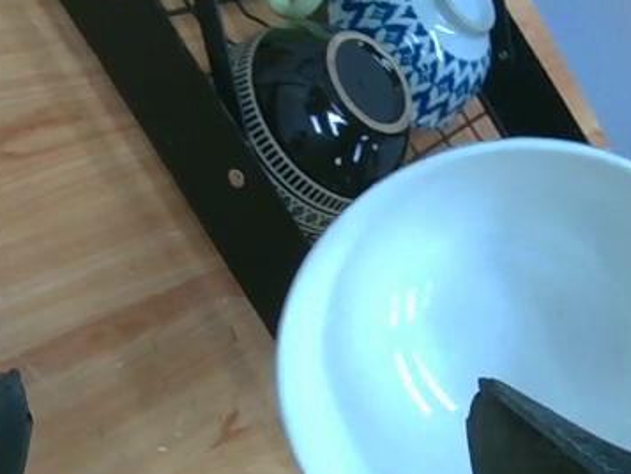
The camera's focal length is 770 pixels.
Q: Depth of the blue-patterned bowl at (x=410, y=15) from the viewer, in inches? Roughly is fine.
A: About 18 inches
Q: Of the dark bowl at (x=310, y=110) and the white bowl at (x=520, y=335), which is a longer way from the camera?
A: The dark bowl
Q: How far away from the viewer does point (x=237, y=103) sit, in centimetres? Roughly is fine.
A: About 32 centimetres
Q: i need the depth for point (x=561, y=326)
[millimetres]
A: About 198 millimetres
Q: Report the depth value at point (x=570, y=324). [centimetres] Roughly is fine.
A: About 20 centimetres
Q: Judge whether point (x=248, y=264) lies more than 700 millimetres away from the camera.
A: No
